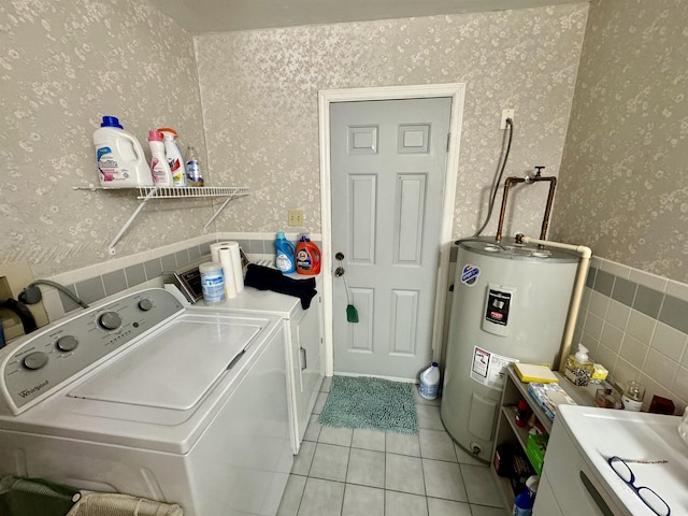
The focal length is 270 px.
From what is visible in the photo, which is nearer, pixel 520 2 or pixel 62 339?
pixel 62 339

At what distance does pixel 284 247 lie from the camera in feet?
6.22

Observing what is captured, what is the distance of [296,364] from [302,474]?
609 mm

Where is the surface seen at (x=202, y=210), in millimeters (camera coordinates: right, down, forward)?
(-959, -325, 1844)

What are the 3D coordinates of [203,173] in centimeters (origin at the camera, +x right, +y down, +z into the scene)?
(-97, -58, 187)

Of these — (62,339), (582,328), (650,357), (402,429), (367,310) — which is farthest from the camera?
(367,310)

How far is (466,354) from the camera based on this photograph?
1481 mm

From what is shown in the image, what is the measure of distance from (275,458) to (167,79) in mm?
2058

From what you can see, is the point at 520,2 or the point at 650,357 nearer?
the point at 650,357

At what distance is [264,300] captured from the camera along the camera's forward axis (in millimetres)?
1453

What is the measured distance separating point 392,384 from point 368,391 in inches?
8.4

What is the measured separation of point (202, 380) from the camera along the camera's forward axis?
837 mm

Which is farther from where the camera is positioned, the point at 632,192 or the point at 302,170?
the point at 302,170

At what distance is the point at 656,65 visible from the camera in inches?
41.7

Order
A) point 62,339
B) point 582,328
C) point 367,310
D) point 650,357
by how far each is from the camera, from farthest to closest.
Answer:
point 367,310 → point 582,328 → point 650,357 → point 62,339

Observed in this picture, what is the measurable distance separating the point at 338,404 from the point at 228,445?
49.0 inches

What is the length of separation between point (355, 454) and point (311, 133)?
200 centimetres

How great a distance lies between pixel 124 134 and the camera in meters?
1.05

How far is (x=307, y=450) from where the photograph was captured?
1605 mm

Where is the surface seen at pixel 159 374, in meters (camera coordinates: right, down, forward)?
(-0.59, 0.37, 0.87)

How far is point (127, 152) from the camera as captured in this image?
1083mm

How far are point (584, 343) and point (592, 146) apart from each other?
3.26 ft

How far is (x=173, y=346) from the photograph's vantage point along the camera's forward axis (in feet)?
3.40
